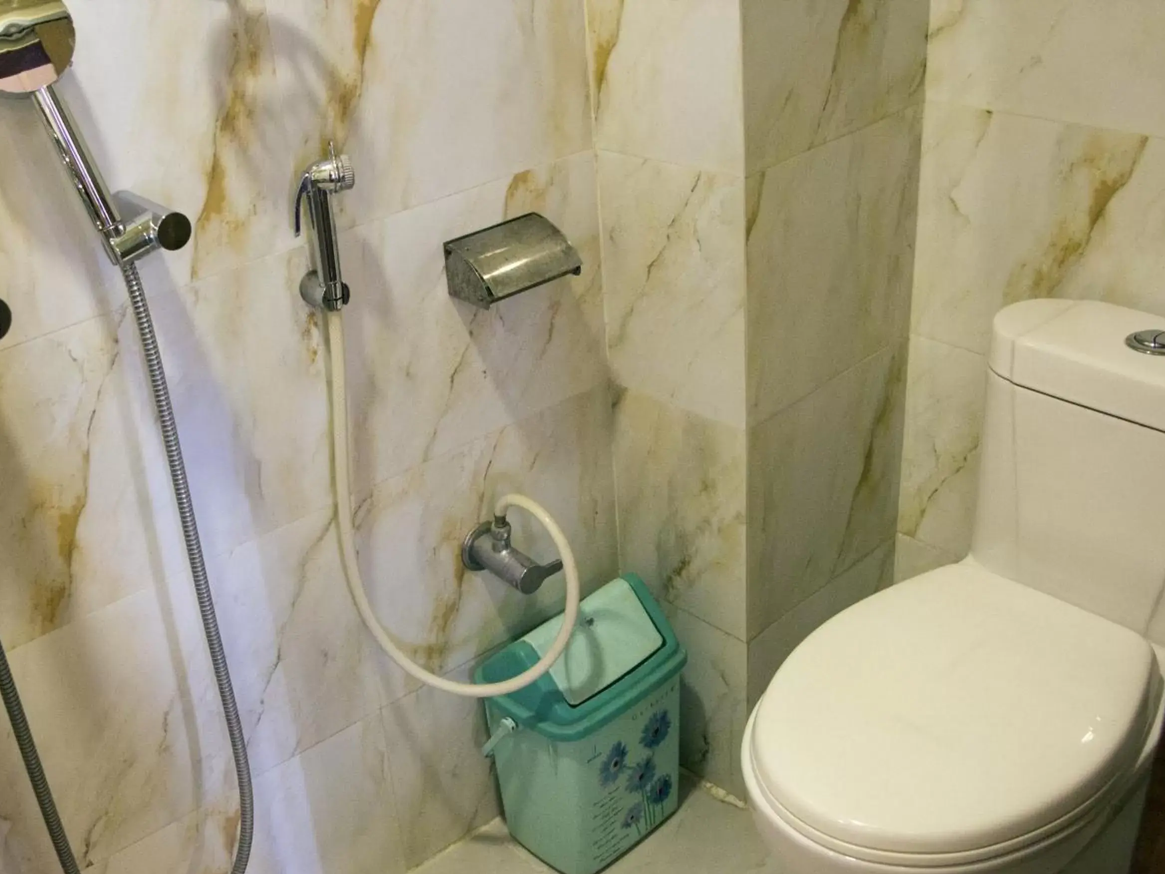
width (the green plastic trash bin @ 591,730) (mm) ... 219
